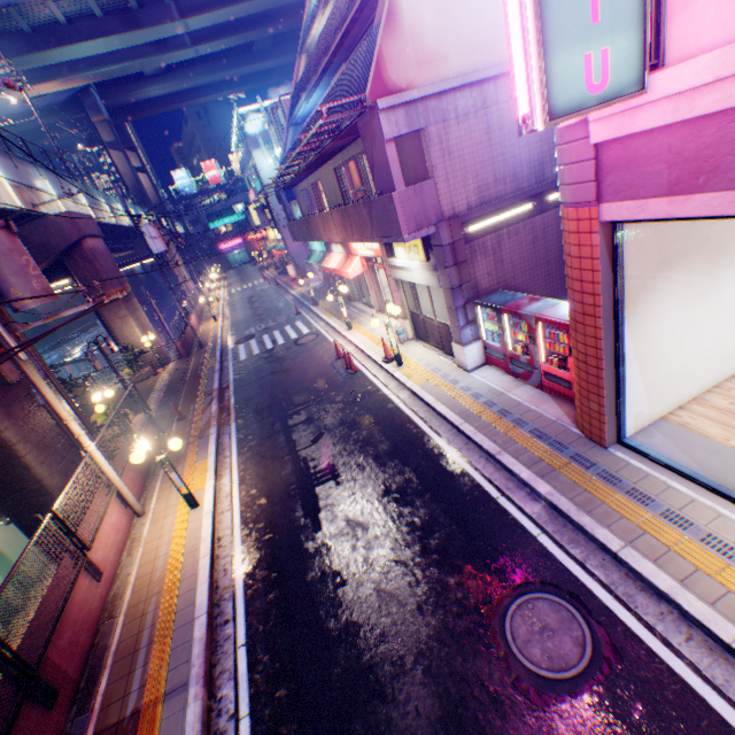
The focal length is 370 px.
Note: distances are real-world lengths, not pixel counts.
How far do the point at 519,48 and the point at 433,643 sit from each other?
7156 mm

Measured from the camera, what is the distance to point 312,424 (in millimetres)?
11641

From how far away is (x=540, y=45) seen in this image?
332cm

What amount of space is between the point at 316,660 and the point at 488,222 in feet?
33.5

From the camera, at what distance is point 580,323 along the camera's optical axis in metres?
6.37

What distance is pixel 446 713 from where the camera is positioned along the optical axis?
4531mm

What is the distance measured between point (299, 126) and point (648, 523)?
26.1 meters

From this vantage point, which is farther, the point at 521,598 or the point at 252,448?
the point at 252,448

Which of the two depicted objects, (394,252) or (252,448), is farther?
(394,252)

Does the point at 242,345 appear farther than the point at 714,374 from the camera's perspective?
Yes

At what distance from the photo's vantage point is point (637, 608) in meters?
4.88

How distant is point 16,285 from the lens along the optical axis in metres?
7.08

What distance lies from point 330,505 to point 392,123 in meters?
8.77

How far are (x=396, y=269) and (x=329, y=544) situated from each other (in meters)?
9.11

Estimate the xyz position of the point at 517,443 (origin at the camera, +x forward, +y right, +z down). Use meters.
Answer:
(7.90, 3.22, 1.64)

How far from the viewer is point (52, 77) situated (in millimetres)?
34000

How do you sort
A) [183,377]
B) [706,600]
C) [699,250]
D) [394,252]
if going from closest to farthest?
[706,600] < [699,250] < [394,252] < [183,377]

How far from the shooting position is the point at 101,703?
225 inches

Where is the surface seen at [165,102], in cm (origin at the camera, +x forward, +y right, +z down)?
(5156, -2828, -3714)

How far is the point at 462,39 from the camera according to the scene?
8.33 metres

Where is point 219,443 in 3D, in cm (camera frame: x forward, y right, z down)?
(1231, -494, 256)

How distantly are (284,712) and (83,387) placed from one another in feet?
68.5

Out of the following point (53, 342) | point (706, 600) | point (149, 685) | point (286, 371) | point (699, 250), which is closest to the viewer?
point (706, 600)
